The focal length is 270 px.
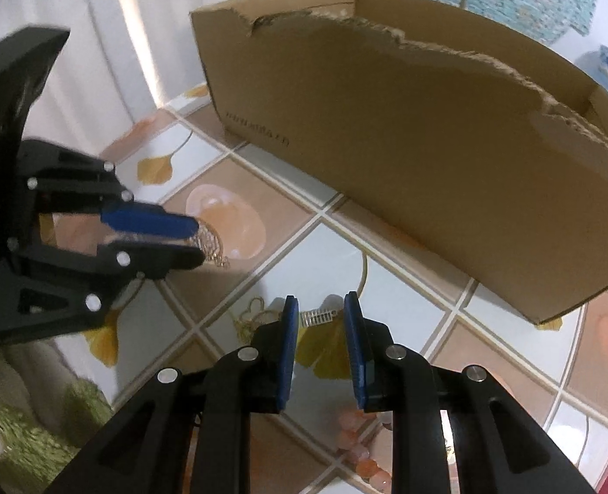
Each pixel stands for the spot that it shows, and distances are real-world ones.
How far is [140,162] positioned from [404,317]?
0.820ft

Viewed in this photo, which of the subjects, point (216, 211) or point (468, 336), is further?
point (216, 211)

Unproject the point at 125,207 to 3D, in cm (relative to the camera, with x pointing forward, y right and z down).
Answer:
(12.4, -10.0, -2.1)

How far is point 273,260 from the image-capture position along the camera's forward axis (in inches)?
5.90

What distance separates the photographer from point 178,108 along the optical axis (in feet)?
0.826

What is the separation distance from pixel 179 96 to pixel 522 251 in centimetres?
36.7

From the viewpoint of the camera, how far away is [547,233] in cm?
7.6

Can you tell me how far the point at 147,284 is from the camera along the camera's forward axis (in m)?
0.145

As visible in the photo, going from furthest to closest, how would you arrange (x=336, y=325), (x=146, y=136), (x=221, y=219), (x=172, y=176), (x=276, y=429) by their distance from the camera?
1. (x=146, y=136)
2. (x=172, y=176)
3. (x=221, y=219)
4. (x=336, y=325)
5. (x=276, y=429)

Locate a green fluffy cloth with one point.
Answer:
(26, 421)

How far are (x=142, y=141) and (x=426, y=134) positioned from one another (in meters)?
0.263

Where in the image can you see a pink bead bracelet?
(361, 460)

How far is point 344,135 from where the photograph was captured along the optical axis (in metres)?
0.128

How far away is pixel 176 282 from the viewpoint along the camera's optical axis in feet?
0.476

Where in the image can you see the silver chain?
(211, 246)

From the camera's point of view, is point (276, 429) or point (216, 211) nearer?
point (276, 429)

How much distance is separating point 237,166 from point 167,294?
107mm

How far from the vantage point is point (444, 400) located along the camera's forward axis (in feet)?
0.209

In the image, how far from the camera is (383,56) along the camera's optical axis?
0.257 ft

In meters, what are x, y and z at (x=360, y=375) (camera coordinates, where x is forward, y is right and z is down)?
(0.073, 0.017, 0.039)
